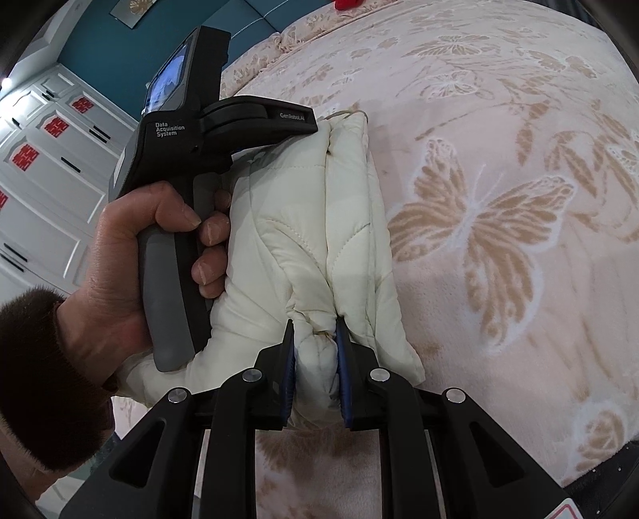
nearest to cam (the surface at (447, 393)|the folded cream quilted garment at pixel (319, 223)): the surface at (447, 393)
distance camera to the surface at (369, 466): 0.09 metres
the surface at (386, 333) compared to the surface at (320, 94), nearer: the surface at (386, 333)
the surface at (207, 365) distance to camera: 0.12 metres
